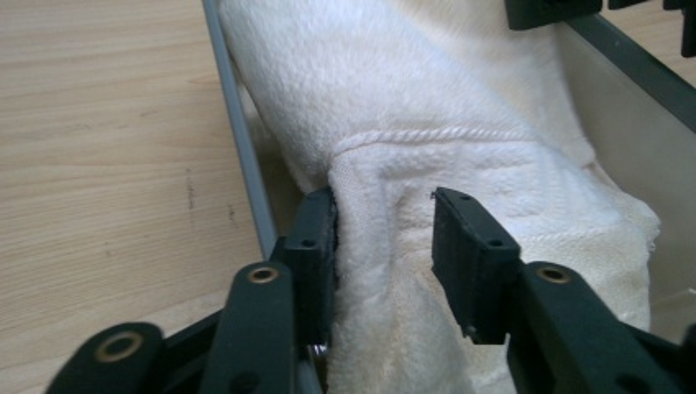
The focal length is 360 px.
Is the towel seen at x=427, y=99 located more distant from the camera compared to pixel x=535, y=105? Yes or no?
no
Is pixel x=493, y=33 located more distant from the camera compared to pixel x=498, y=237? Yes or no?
yes
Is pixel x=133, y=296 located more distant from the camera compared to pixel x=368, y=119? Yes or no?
yes
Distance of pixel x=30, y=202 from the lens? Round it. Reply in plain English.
Roughly 19 cm.
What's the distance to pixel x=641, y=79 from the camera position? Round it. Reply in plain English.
That's 17 cm.
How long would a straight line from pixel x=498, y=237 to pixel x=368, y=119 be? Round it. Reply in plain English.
That's roughly 7 cm.
